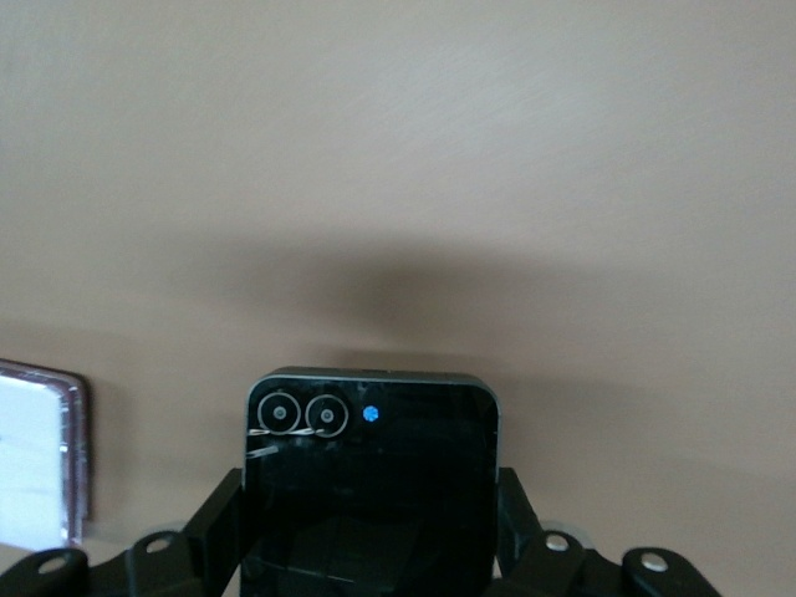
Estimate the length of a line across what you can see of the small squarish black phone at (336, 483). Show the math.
Physical size ~ 6.9 cm
Opposite edges: (243, 481), (495, 487)
Size in pixels = sqrt((495 - 243)**2 + (487 - 481)**2) = 252 px
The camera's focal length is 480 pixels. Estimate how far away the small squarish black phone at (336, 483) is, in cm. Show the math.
Depth = focal length * physical size / size in pixels = 480 * 6.9 / 252 = 13.1 cm
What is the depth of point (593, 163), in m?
0.175
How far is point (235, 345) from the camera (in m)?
0.202
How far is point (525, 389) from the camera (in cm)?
19.6
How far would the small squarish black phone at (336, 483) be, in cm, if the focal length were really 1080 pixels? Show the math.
Depth = focal length * physical size / size in pixels = 1080 * 6.9 / 252 = 29.6 cm
